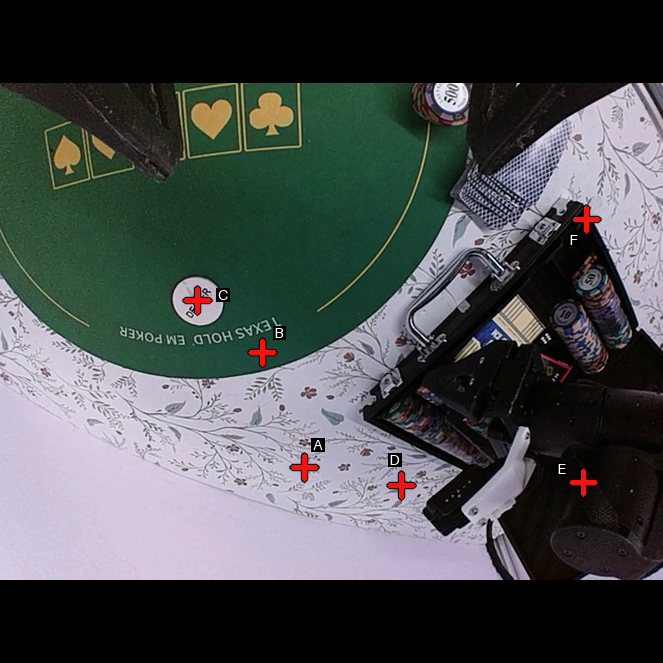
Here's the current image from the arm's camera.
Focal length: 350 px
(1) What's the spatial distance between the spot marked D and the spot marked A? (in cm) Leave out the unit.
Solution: 15.3
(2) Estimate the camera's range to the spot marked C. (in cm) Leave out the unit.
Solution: 29.9
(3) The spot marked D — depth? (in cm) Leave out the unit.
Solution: 48.0
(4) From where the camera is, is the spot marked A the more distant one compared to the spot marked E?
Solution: Yes.
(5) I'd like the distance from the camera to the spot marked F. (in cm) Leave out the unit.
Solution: 24.5
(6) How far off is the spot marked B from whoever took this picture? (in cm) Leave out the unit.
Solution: 33.5
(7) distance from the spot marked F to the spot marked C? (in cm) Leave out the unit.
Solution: 35.8
